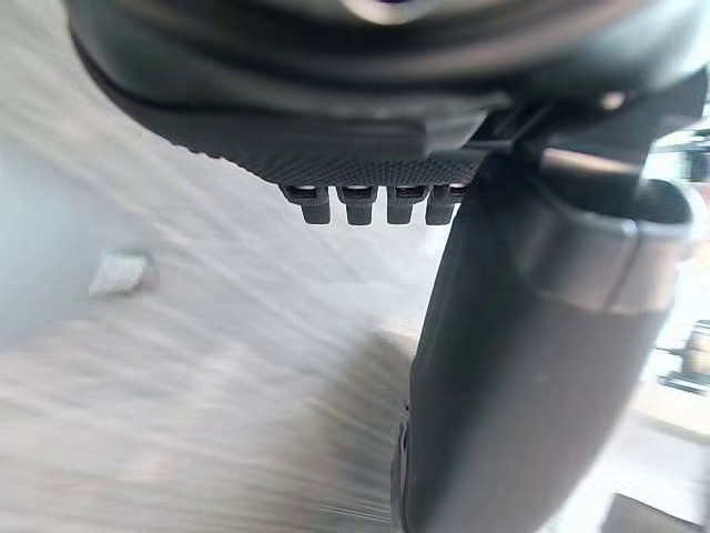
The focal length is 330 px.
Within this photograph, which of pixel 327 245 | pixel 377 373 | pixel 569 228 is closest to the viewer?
pixel 569 228

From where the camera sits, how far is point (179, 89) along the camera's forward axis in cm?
4.7

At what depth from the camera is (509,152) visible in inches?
1.93

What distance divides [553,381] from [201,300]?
2.322ft

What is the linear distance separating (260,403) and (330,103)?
83.5 cm

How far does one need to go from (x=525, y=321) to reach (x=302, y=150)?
0.155 feet

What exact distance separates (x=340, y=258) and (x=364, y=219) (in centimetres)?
70.4

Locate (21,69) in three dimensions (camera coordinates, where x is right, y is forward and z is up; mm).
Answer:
(-493, 442, 301)

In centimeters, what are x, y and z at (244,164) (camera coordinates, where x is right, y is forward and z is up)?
(-2.7, 7.0, 2.5)

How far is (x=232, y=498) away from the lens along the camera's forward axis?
77.0 centimetres

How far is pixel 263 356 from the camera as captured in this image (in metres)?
0.766

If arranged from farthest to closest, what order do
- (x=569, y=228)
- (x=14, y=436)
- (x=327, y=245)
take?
(x=327, y=245) > (x=14, y=436) > (x=569, y=228)

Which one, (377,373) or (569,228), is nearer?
(569,228)

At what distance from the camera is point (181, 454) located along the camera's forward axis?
67.7 cm

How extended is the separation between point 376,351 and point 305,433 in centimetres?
30.3

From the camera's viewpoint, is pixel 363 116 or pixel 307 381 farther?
pixel 307 381

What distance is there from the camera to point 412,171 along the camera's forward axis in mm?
70

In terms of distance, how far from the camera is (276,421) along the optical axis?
816 millimetres

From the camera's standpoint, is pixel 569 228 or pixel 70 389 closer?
pixel 569 228

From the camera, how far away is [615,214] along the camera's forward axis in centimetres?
4.2

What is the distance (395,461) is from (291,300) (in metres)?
0.733

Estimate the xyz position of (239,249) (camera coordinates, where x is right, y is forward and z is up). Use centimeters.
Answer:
(-27.5, 68.7, 7.1)

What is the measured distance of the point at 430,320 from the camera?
0.063m
